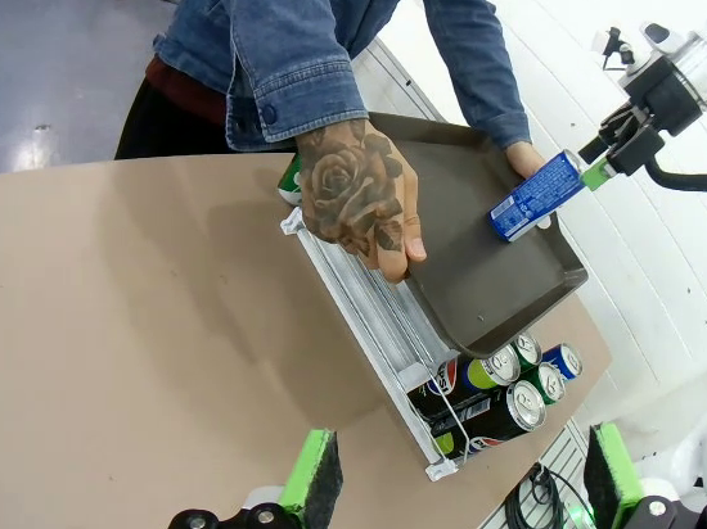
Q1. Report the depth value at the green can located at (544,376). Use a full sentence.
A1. The green can located at (544,376) has a depth from the camera of 52.7 cm.

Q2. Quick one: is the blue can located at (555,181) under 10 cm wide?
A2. yes

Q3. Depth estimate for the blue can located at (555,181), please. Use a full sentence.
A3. The blue can located at (555,181) lies at roughly 51.7 cm from the camera.

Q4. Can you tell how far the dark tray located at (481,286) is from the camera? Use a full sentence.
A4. The estimated depth of the dark tray located at (481,286) from the camera is 49.0 cm.

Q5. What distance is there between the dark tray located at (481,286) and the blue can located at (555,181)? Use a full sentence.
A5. The distance from the dark tray located at (481,286) to the blue can located at (555,181) is 16.1 cm.

